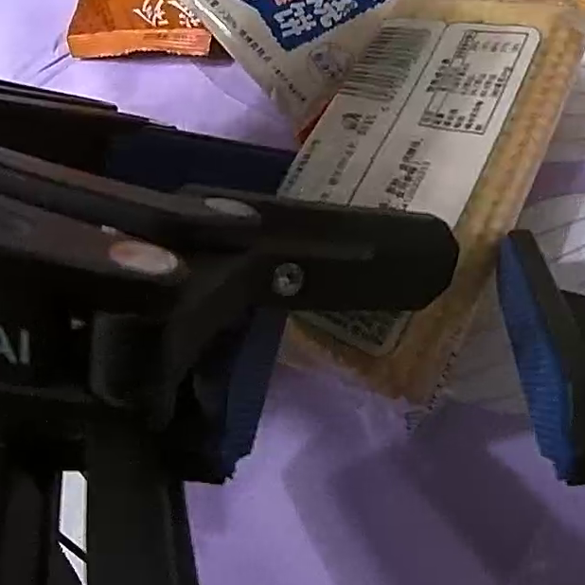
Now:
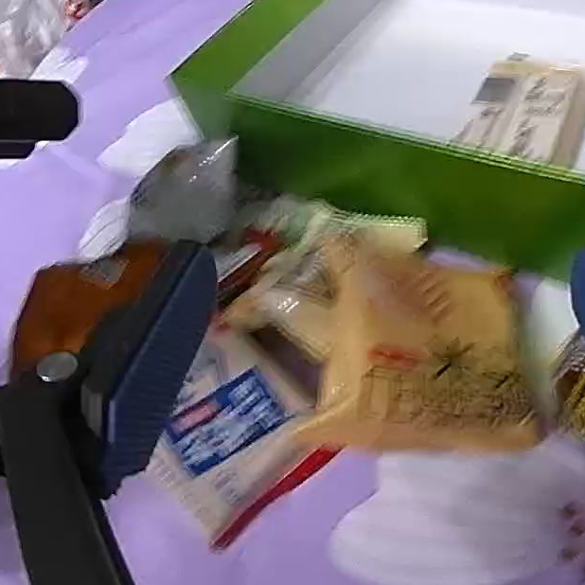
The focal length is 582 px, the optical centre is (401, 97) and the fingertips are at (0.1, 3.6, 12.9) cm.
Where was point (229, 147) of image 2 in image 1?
out of view
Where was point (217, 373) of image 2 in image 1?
out of view
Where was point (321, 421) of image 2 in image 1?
out of view
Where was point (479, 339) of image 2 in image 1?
out of view
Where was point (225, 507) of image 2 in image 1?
[320, 81]
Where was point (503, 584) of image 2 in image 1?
out of view
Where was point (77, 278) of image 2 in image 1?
out of view
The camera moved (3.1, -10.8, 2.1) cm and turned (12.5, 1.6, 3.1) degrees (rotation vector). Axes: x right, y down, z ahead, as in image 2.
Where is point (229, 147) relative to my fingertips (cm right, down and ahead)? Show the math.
In image 1: out of view, so can't triangulate
Estimated depth ~ 27.4 cm
Right of the camera ~ -8.3 cm
Down from the camera ~ 2.4 cm
Offset = (right, down, depth) - fingertips = (-8.3, 2.4, 27.4) - (0.1, 3.6, 12.9) = (-8.4, -1.2, 14.5) cm
Would the fingertips close on that exact spot? no
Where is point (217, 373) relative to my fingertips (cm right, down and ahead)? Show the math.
In image 1: out of view, so can't triangulate
Estimated depth ~ 19.2 cm
Right of the camera ~ -6.9 cm
Down from the camera ~ 10.3 cm
Offset = (right, down, depth) - fingertips = (-6.9, 10.3, 19.2) - (0.1, 3.6, 12.9) = (-7.0, 6.7, 6.3) cm
Would the fingertips close on that exact spot? no
